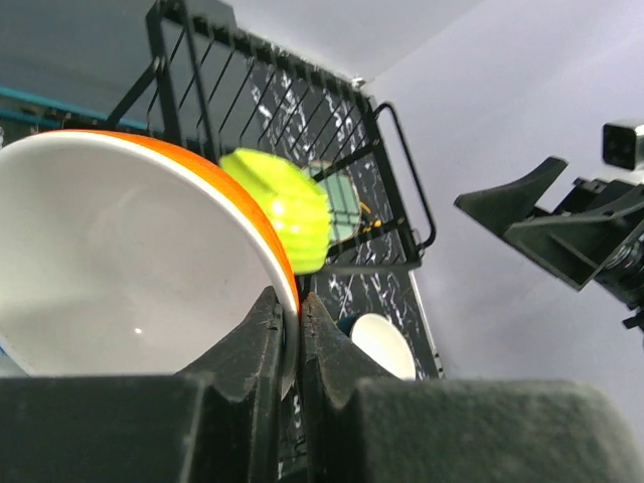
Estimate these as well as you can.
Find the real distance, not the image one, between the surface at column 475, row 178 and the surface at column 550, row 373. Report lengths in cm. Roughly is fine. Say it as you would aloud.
Forty centimetres
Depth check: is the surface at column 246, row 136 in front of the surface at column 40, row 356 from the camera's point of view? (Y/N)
N
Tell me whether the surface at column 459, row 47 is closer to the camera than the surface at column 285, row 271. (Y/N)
N
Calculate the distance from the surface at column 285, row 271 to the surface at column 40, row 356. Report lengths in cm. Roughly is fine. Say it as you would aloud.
Ten centimetres
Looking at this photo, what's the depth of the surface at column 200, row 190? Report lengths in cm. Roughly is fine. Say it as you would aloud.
Eleven centimetres
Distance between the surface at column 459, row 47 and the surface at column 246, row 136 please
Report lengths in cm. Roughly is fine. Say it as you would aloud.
Fifty-eight centimetres
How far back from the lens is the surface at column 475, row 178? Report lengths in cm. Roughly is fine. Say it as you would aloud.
Ninety-one centimetres
